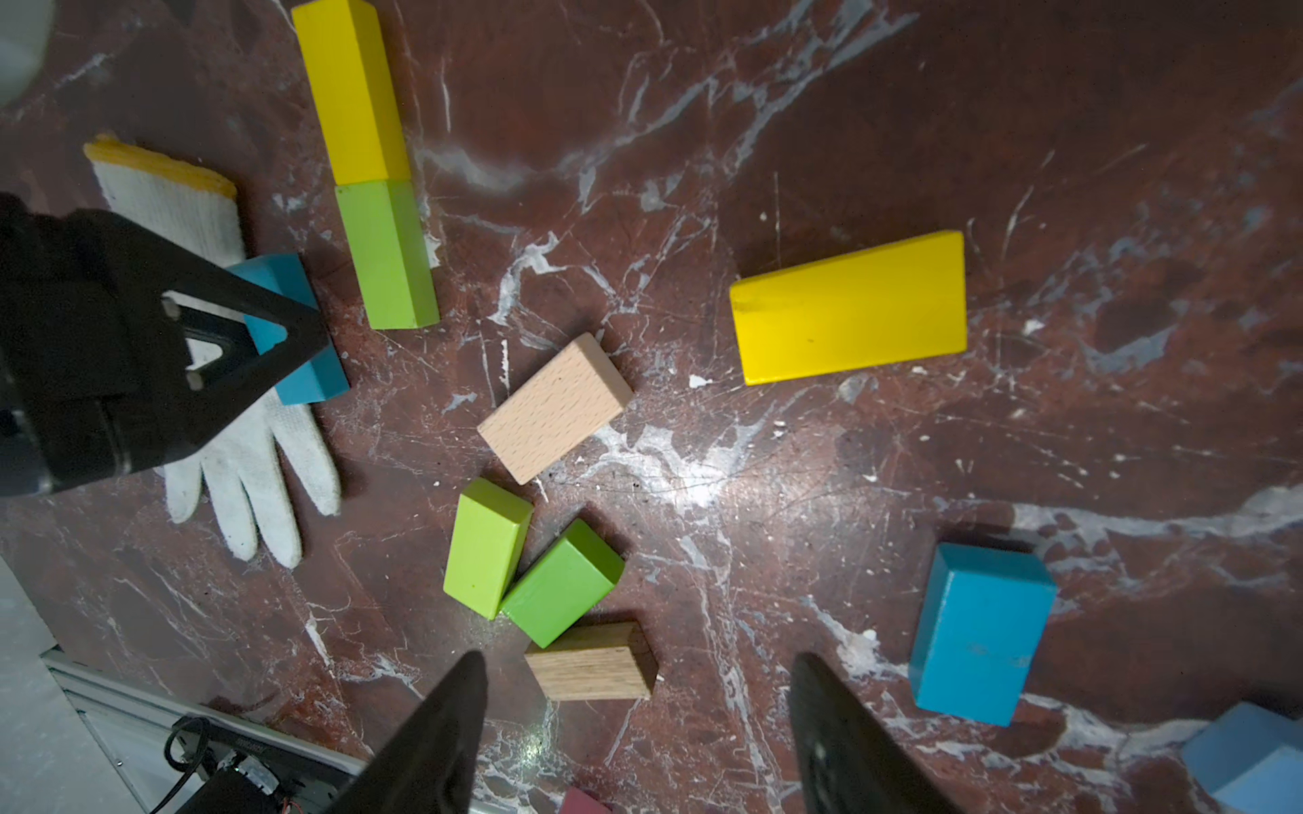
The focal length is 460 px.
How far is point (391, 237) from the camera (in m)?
0.169
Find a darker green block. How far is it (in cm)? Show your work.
Pixel: (565, 582)
Edge pixels: (536, 561), (589, 610)
Apparent size = sqrt((589 - 536)^2 + (610 - 561)^2) = 72 px
Physical size: about 3.1 cm
Depth = focal length * physical size / apparent size = 460 * 3.1 / 72 = 19.8 cm
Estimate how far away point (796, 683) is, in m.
0.092
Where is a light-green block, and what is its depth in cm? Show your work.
Pixel: (388, 253)
Edge pixels: (354, 262), (425, 246)
Apparent size = sqrt((425 - 354)^2 + (262 - 246)^2) = 73 px
Physical size: about 2.8 cm
Depth = focal length * physical size / apparent size = 460 * 2.8 / 73 = 17.6 cm
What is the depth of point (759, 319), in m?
0.139
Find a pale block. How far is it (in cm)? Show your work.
Pixel: (556, 405)
Edge pixels: (530, 377), (581, 442)
Apparent size = sqrt((581 - 530)^2 + (442 - 377)^2) = 83 px
Physical size: about 2.9 cm
Depth = focal length * physical size / apparent size = 460 * 2.9 / 83 = 16.1 cm
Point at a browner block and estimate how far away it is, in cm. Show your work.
Pixel: (593, 662)
Edge pixels: (531, 668), (655, 657)
Apparent size = sqrt((655 - 531)^2 + (668 - 657)^2) = 124 px
Physical size: about 6.2 cm
Depth = focal length * physical size / apparent size = 460 * 6.2 / 124 = 23.0 cm
